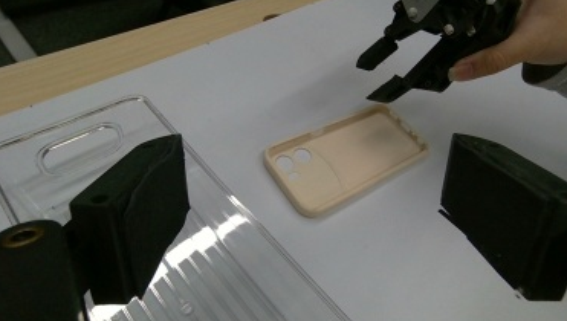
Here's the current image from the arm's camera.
What's the spatial distance between the spot at pixel 492,252 and the spot at pixel 285,60?
Options: 24.4 centimetres | 37.1 centimetres | 56.4 centimetres | 85.7 centimetres
Answer: 37.1 centimetres
At what distance from the camera does the spot at pixel 66,55 appear?
Options: 38.7 centimetres | 84.5 centimetres | 17.7 centimetres
Answer: 38.7 centimetres
Which would the camera see as farther away: the spot at pixel 492,252 or the spot at pixel 265,14?
Options: the spot at pixel 492,252 | the spot at pixel 265,14
Answer: the spot at pixel 265,14
Please report the distance between the lens and the spot at pixel 285,60.
Options: 60.1 centimetres | 41.6 centimetres
Answer: 41.6 centimetres
Distance of the spot at pixel 301,185 from the lens?
Options: 281.7 centimetres | 133.9 centimetres | 30.3 centimetres | 63.7 centimetres
Answer: 30.3 centimetres
